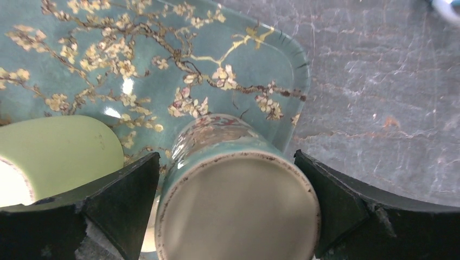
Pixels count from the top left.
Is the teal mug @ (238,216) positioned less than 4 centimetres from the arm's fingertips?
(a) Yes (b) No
(b) No
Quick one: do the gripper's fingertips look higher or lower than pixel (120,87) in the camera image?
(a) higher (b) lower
(b) lower
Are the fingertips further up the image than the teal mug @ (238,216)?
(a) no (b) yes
(b) yes
